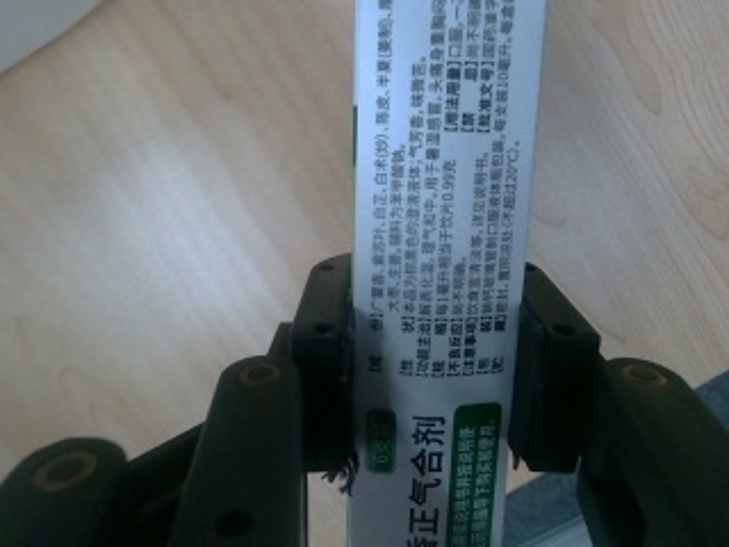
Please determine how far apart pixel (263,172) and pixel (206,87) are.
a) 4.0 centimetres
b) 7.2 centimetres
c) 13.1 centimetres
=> a) 4.0 centimetres
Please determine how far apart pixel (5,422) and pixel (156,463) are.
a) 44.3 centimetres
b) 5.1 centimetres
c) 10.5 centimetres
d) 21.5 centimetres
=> d) 21.5 centimetres
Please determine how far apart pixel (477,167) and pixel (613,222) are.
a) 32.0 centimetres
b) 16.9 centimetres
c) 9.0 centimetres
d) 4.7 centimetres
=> b) 16.9 centimetres
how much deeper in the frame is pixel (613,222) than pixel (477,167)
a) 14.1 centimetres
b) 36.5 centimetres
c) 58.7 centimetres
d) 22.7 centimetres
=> a) 14.1 centimetres
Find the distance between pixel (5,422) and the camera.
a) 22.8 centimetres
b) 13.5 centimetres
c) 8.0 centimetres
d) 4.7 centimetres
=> a) 22.8 centimetres
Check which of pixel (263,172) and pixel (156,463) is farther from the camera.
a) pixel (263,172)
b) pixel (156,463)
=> a) pixel (263,172)
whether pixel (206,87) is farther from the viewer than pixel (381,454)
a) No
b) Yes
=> b) Yes
